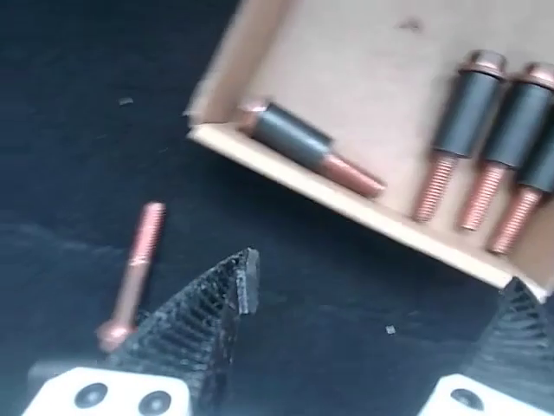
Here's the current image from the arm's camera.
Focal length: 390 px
Operator: Please tell me whether the cardboard box located at (346, 61) or the surface at (28, 240) is farther from the camera.
Robot: surface at (28, 240)
Operator: Please tell me whether the surface at (133, 182) or the surface at (296, 128) is farther from the camera.
Robot: surface at (133, 182)
Operator: How far does the camera sit from the surface at (403, 283), in cm? Number only.
Robot: 19.9
Operator: Any idea how far the surface at (403, 283) is from the cardboard box located at (346, 61), in cm? Number only.
Robot: 11.3
Operator: What's the length of the vector from the surface at (398, 349) to the surface at (28, 240), in cm? Number only.
Robot: 20.8
Operator: What's the z-distance of the surface at (398, 349) from the camera, in cm? Number only.
Robot: 20.3
Operator: I'd like the distance from the camera to the surface at (293, 313). [cm] Number only.
Robot: 20.7
